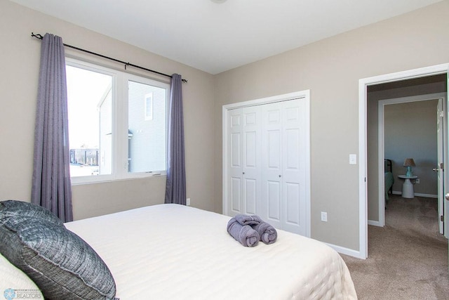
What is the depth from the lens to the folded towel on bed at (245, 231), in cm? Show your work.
Edge pixels: (228, 221), (257, 244)
True size across the line of sight ~ 23.2 cm
Size in pixels = sqrt((257 - 228)**2 + (244 - 221)**2) = 37 px
Focal length ~ 230 px
Depth = focal length * true size / size in pixels = 230 * 23.2 / 37 = 144.2 cm
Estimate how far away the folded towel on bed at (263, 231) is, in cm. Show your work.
Edge pixels: (260, 222), (272, 243)
True size across the line of sight ~ 15.5 cm
Size in pixels = sqrt((272 - 260)**2 + (243 - 222)**2) = 24 px
Depth = focal length * true size / size in pixels = 230 * 15.5 / 24 = 148.5 cm
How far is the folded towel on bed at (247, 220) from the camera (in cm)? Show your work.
Edge pixels: (235, 219), (262, 220)
True size across the line of sight ~ 19.1 cm
Size in pixels = sqrt((262 - 235)**2 + (220 - 219)**2) = 27 px
Depth = focal length * true size / size in pixels = 230 * 19.1 / 27 = 162.7 cm
